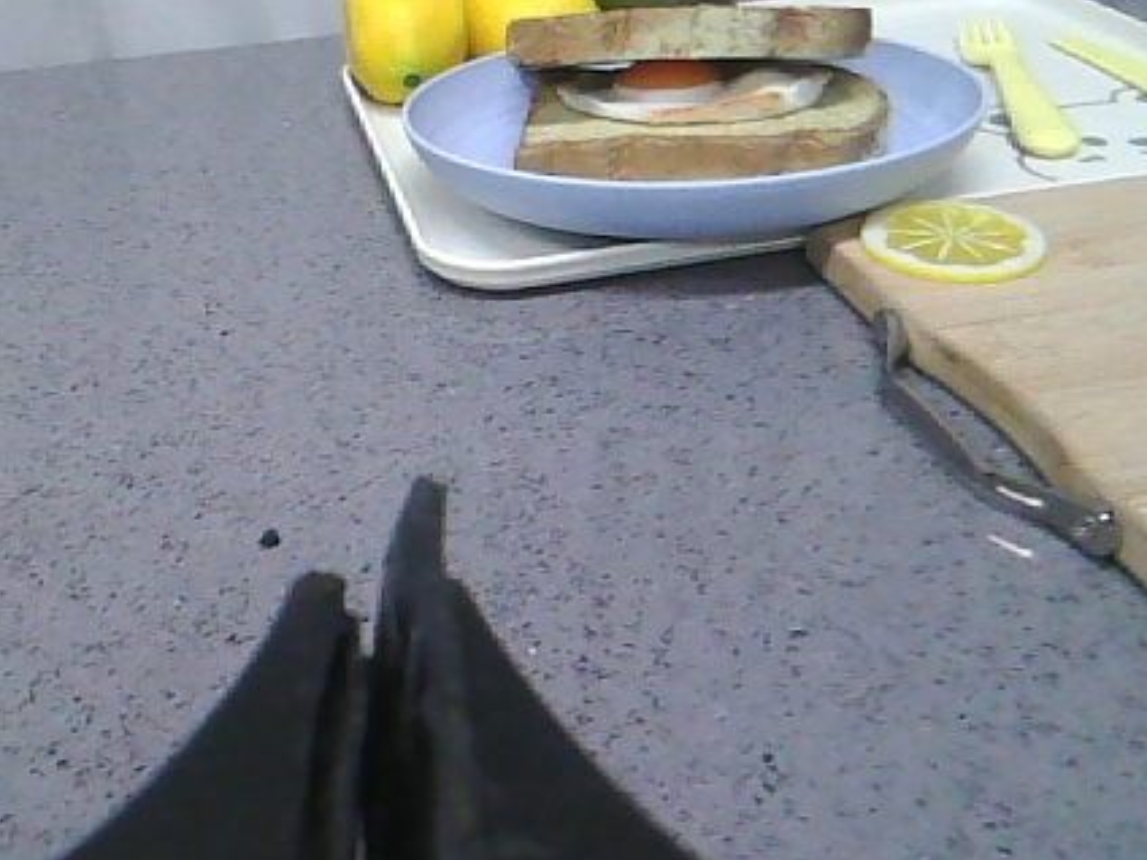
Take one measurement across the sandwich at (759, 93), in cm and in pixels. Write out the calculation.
True size ≈ 14.1 cm
Endpoints: (534, 93), (885, 93)
Size in the image = 885 - 534 = 351 px
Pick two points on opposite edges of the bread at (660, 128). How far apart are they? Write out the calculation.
True size ≈ 13.7 cm
Endpoints: (522, 133), (887, 120)
Size in the image = sqrt((887 - 522)^2 + (133 - 120)^2) = 365 px
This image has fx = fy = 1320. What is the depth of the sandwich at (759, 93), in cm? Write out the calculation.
Distance = focal length * true size / size in the image = 1320 * 14.1 / 351 = 53.0 cm
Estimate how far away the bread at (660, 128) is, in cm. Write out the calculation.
Distance = focal length * true size / size in the image = 1320 * 13.7 / 365 = 49.5 cm
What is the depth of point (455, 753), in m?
0.09
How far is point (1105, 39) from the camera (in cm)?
64.7
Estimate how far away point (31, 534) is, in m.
0.38
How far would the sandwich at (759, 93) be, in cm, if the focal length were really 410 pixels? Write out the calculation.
Distance = focal length * true size / size in the image = 410 * 14.1 / 351 = 16.5 cm
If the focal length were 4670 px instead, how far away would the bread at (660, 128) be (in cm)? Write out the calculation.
Distance = focal length * true size / size in the image = 4670 * 13.7 / 365 = 175.3 cm
